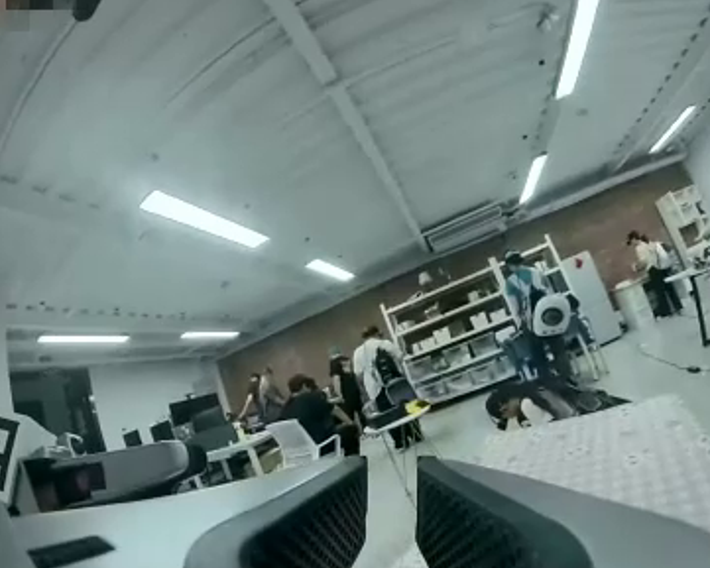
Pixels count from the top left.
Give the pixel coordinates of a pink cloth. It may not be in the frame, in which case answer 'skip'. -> skip
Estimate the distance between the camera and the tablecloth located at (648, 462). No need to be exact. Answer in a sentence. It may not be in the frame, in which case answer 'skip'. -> In this image, the depth of the tablecloth located at (648, 462) is roughly 0.4 metres.
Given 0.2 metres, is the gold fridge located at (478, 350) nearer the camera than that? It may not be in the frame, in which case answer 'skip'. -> skip
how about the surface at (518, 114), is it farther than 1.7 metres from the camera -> yep
